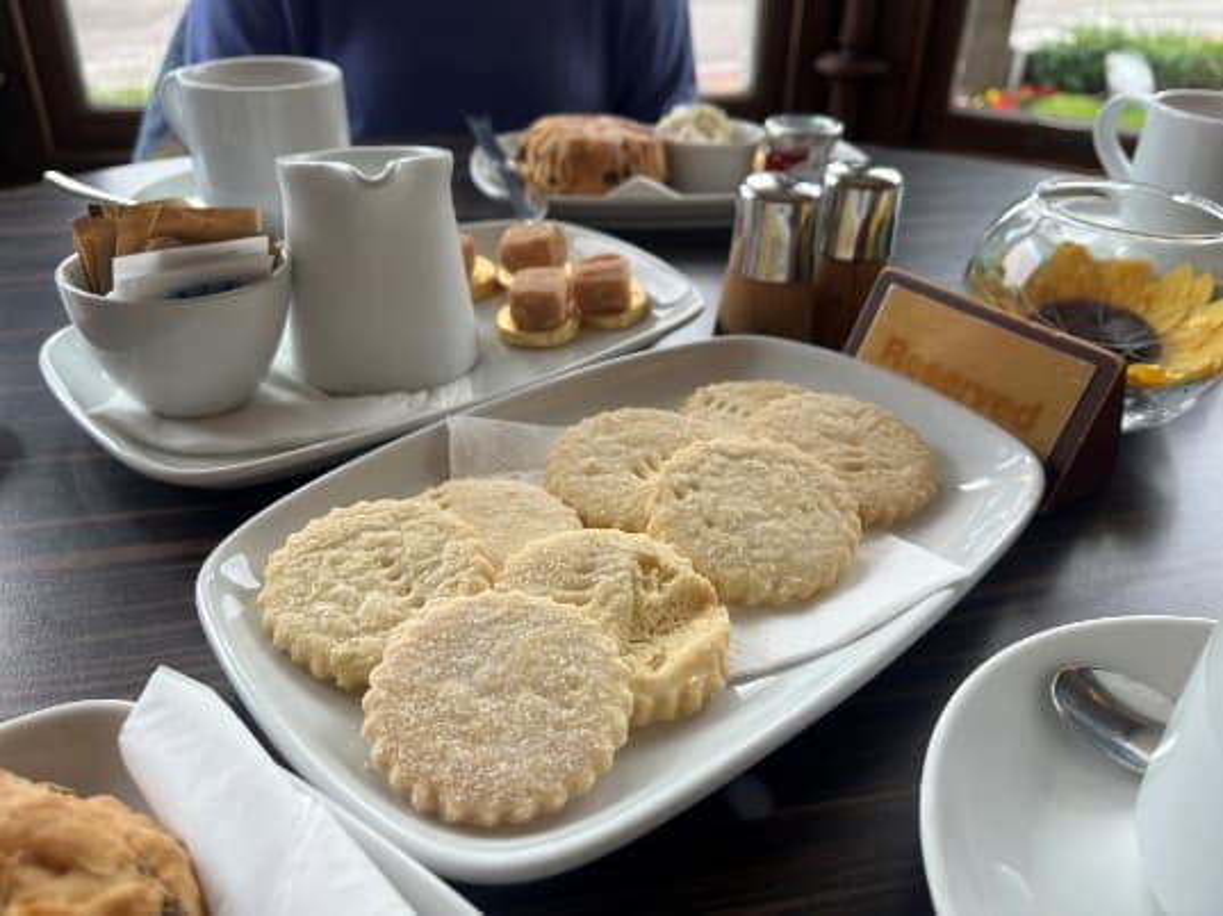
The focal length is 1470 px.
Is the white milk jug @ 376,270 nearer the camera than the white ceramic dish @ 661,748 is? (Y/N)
N.

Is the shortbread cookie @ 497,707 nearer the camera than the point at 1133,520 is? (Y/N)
Y.

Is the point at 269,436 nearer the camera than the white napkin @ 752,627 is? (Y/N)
N.

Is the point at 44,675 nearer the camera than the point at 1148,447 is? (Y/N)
Y.

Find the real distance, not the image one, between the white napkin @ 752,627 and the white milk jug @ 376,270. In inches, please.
8.0 inches.

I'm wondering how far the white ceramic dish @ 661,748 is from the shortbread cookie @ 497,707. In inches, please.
1.9 inches.

